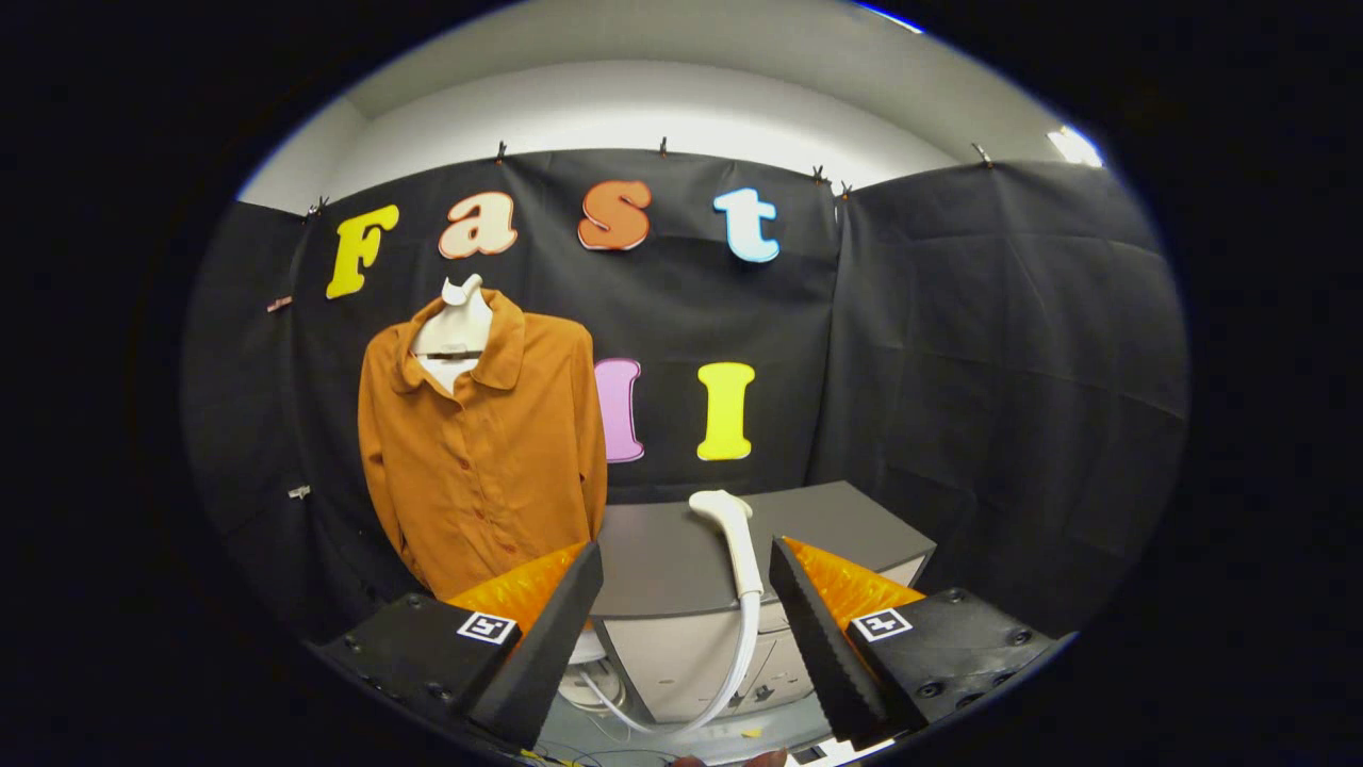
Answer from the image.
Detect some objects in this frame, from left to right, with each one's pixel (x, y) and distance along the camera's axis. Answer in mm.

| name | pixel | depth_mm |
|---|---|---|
| white clothes hanger | [461, 330] | 439 |
| brown button-up shirt | [498, 474] | 453 |
| pink letter cutout | [616, 377] | 913 |
| gray cabinet | [667, 614] | 346 |
| black curtain | [674, 304] | 923 |
| yellow letter cutout | [726, 382] | 991 |
| white garment steamer handle | [729, 511] | 528 |

